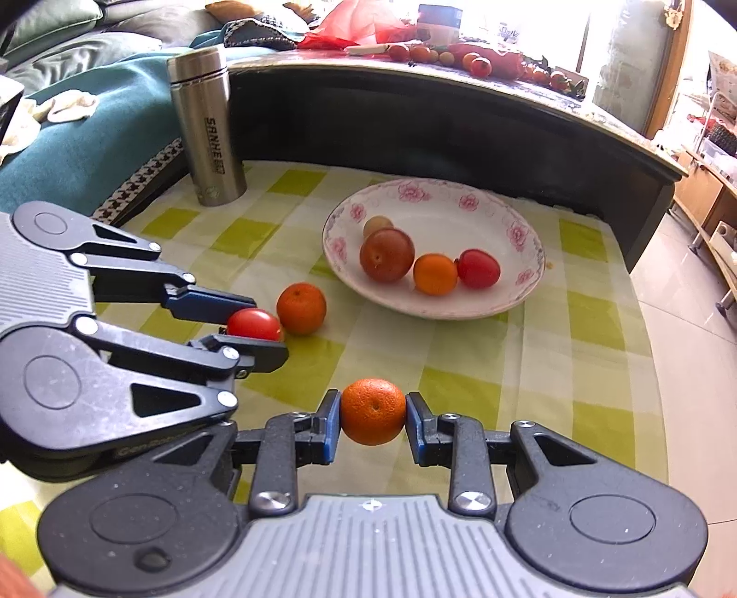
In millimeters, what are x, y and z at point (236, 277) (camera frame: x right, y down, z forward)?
(-116, -37, 278)

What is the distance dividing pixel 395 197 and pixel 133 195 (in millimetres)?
319

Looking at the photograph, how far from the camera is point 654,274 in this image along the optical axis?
2.756 feet

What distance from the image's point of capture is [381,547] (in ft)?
0.151

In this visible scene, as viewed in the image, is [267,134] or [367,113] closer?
[367,113]

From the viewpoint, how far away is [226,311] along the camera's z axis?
0.171 meters

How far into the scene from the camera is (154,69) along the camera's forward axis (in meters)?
0.316

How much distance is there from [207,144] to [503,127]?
0.312m

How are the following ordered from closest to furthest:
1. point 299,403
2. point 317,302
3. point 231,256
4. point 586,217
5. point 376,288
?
point 299,403 < point 317,302 < point 376,288 < point 231,256 < point 586,217

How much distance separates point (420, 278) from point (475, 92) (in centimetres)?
21.3

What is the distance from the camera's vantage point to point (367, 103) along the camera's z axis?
32.6 cm

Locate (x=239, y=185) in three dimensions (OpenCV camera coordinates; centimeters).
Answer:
(-15.4, -15.7, 35.8)

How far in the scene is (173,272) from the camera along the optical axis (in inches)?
5.71

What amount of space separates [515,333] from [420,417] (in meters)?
0.165

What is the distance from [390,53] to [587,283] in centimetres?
39.1

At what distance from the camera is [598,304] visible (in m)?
0.260

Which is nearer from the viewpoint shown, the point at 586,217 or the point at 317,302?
the point at 317,302

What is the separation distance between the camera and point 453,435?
3.82 inches

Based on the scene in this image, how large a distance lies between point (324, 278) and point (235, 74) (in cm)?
29.9

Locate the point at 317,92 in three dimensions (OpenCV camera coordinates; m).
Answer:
(-0.062, -0.260, 0.326)

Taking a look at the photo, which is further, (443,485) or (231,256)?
(231,256)

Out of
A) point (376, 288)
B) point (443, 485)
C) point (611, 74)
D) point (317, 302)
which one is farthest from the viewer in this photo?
point (611, 74)

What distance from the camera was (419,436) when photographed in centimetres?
10.0
